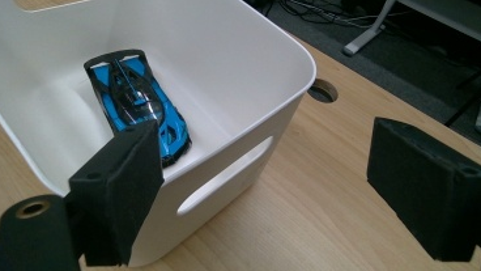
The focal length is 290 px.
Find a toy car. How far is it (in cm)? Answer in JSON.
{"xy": [135, 102], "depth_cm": 28.7}
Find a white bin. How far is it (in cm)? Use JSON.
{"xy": [233, 68], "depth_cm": 27.7}
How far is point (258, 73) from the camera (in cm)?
25.3
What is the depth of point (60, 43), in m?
0.29
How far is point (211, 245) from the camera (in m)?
0.25
